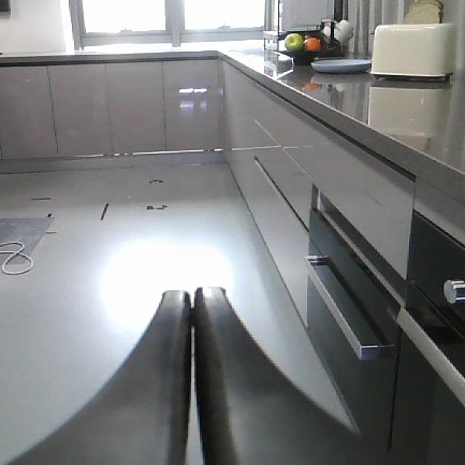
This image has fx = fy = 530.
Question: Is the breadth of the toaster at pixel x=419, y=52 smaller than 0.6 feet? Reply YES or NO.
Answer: YES

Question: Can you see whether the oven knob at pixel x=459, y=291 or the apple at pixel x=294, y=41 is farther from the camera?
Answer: apple

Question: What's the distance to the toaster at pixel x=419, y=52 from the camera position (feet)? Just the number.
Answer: 5.0

